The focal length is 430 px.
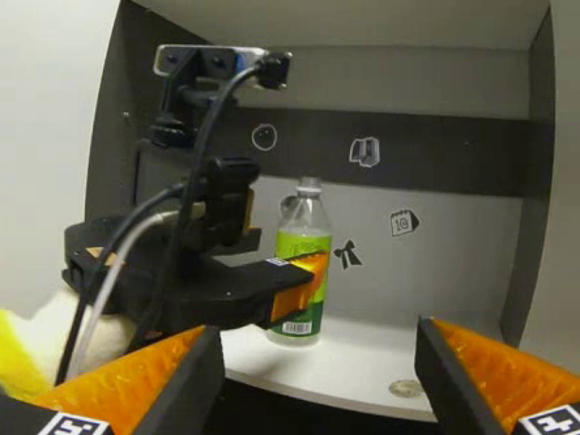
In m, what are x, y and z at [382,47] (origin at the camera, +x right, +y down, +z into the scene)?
(0.129, -0.266, 0.528)

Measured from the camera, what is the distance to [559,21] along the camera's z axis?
0.221m

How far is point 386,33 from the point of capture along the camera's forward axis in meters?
0.486

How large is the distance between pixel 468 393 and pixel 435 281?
448 mm

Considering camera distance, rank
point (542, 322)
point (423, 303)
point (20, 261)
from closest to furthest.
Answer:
point (542, 322) < point (20, 261) < point (423, 303)

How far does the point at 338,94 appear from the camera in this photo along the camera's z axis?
0.556 metres

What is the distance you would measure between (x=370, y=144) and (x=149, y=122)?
0.981 feet

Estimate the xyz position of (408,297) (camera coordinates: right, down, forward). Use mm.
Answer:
(155, 125, 538)

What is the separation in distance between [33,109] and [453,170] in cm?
49.9

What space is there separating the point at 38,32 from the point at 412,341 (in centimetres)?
56.5

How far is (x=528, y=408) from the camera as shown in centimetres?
8.4

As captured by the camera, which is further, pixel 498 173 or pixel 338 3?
pixel 498 173

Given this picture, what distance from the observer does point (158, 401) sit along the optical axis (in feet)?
0.340

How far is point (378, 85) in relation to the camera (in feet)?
1.751

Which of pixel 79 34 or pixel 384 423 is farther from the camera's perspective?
pixel 384 423

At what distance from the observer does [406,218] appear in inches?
20.89

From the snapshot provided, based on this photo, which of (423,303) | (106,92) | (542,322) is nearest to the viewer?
(542,322)

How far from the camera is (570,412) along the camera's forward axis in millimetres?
70

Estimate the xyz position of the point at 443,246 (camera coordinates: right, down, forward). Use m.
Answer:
(0.196, 0.047, 0.515)

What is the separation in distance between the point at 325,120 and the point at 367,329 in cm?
32.4

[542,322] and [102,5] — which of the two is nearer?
[542,322]

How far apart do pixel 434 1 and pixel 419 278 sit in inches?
15.24

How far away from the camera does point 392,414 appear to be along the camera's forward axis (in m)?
0.322
